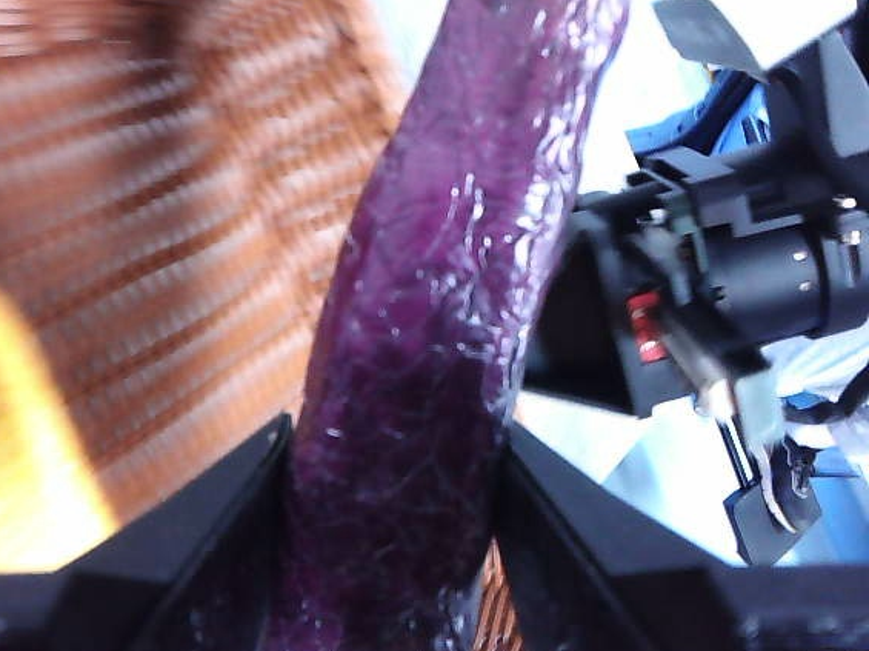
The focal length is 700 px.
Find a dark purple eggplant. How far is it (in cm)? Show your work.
Location: (446, 339)
Edges: (334, 278), (531, 327)
Size in the image = sqrt((531 - 334)^2 + (327 - 278)^2) = 203 px
True size: about 2.9 cm
Depth = focal length * true size / size in the image = 700 * 2.9 / 203 = 10.0 cm
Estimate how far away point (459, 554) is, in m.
0.102
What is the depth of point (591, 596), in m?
0.060
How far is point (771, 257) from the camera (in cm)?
21.8
